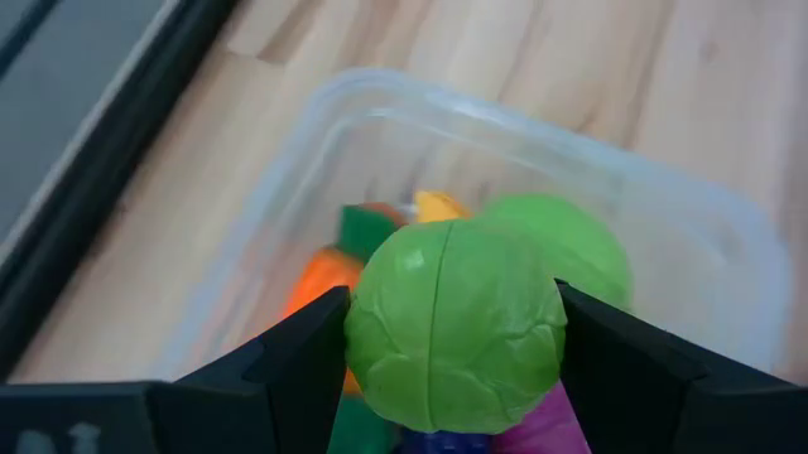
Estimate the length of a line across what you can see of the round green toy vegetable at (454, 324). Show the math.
True size ≈ 4.7 cm
Edge pixels: (345, 324), (564, 324)
Size in the image = 564 - 345 = 219 px
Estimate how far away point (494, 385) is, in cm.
7.8
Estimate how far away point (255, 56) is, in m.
0.242
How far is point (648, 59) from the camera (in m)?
0.227
